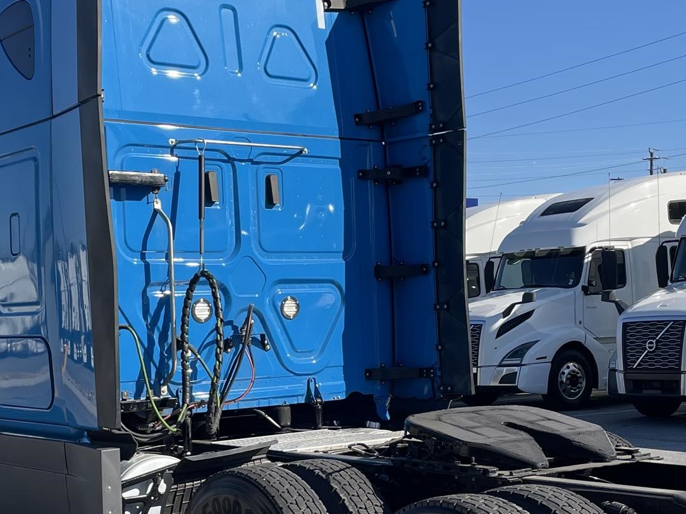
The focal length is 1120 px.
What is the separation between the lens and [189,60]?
619cm

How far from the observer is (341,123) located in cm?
667

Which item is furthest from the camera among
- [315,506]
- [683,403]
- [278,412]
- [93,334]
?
[683,403]

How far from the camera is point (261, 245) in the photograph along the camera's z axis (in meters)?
6.29

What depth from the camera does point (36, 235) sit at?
608 centimetres

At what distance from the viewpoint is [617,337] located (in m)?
17.1

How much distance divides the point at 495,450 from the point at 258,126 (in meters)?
2.72

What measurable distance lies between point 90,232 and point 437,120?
217 cm

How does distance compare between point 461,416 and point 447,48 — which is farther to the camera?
point 447,48

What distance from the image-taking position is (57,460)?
5760 millimetres

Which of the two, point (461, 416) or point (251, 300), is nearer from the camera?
point (461, 416)

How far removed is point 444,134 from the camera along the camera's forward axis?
6468 mm

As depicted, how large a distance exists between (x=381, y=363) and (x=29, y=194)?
7.45ft

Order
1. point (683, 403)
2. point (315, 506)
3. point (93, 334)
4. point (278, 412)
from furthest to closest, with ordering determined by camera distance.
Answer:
point (683, 403) > point (278, 412) > point (93, 334) > point (315, 506)

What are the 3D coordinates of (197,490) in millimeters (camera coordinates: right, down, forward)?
(-679, 1092, 5133)

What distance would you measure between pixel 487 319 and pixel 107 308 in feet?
42.9

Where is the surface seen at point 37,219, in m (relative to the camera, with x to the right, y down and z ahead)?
(-1.66, -0.20, 6.07)

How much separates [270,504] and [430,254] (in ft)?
8.00

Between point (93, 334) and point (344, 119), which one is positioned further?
point (344, 119)

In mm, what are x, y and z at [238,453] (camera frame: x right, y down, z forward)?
(-519, 969, 5447)

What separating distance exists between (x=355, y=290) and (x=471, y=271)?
44.0ft

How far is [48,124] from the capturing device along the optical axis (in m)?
5.96

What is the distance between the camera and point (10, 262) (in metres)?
6.36
